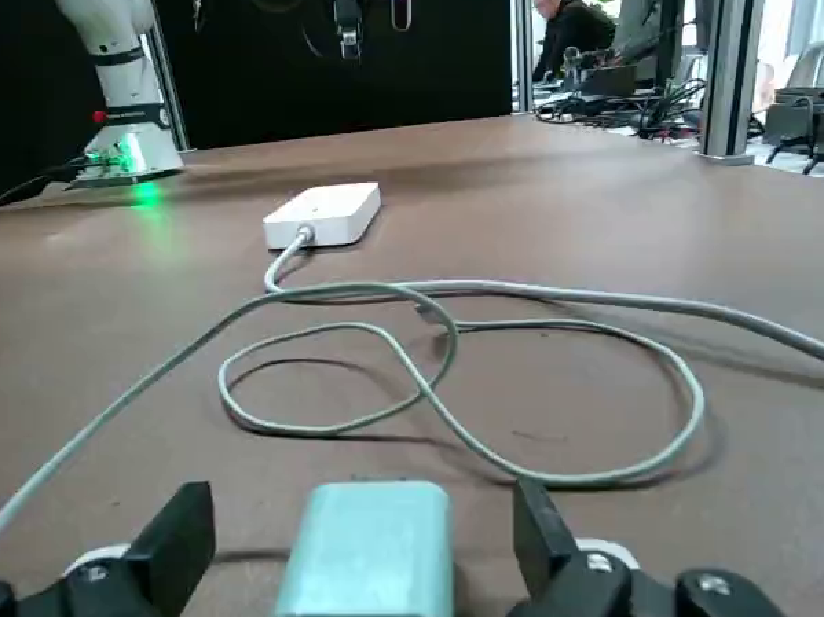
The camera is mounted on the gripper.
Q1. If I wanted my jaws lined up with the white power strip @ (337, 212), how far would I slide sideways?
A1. 4.6 centimeters to the left

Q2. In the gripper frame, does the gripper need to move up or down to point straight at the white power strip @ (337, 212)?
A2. up

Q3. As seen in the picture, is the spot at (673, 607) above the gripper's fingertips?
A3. no

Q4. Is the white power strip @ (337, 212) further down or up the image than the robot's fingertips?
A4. up

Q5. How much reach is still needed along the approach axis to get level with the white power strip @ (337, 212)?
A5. 34.1 centimeters

